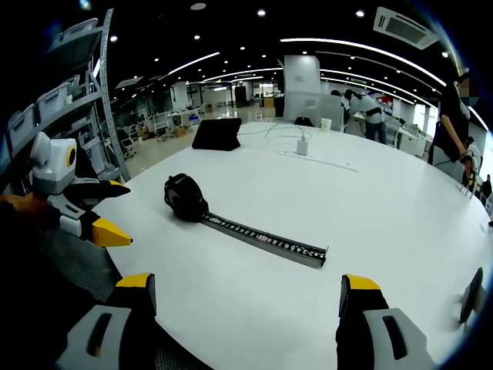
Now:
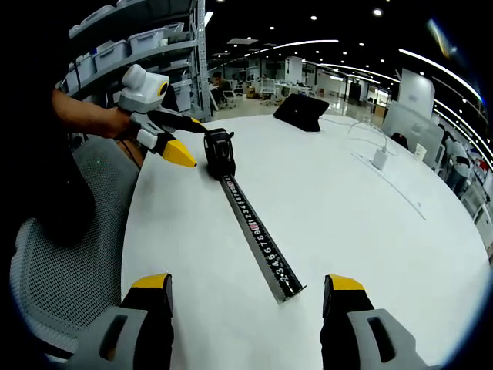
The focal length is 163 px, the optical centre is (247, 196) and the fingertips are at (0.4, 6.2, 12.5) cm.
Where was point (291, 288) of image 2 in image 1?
[320, 255]
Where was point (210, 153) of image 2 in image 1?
[181, 200]
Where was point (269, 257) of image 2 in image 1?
[291, 248]
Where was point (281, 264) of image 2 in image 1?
[302, 247]
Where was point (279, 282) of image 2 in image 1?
[311, 257]
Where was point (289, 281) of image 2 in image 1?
[316, 252]
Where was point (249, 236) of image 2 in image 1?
[266, 246]
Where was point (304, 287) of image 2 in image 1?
[326, 249]
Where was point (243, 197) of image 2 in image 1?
[234, 224]
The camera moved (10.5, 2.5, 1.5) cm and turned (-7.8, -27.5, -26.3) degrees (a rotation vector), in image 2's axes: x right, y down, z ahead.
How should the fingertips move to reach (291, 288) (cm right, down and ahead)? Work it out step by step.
Same point in image 1: (320, 255)
Lens distortion: large, but it mostly cancels out here
Without the rotation = (320, 255) rotated by (7.8, 27.5, 26.3) degrees = (390, 302)
Shift in x = 390 - 291 = 99 px
Pixels from centre = 390 - 247 = 143 px
Depth = (focal length * move right - pixels from centre * move ahead) / shift = (163 * 10.5 - 143 * 1.5) / 99 = (1711.5 - 214.5) / 99 = 1497 / 99 = 15.1 cm
Right of the camera ~ 4.7 cm
Down from the camera ~ 9.8 cm
From the fingertips = (right, down, depth) - fingertips = (4.7, 9.8, 15.1) - (0.4, 6.2, 12.5) = (4.3, 3.6, 2.6) cm
If I closed now, would that point be between the fingertips? no
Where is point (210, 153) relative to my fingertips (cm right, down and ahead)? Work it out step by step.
Same point in image 1: (181, 200)
Lens distortion: small
Without the rotation = (181, 200) rotated by (7.8, 27.5, 26.3) degrees = (270, 168)
Shift in x = 270 - 210 = 60 px
Pixels from centre = 270 - 247 = 23 px
Depth = (focal length * move right - pixels from centre * move ahead) / shift = (163 * 10.5 - 23 * 1.5) / 60 = (1711.5 - 34.5) / 60 = 1677 / 60 = 27.9 cm
Right of the camera ~ -6.7 cm
Down from the camera ~ -7.8 cm
From the fingertips = (right, down, depth) - fingertips = (-6.7, -7.8, 27.9) - (0.4, 6.2, 12.5) = (-7.1, -14.0, 15.4) cm
If I closed now, would that point be between the fingertips? no
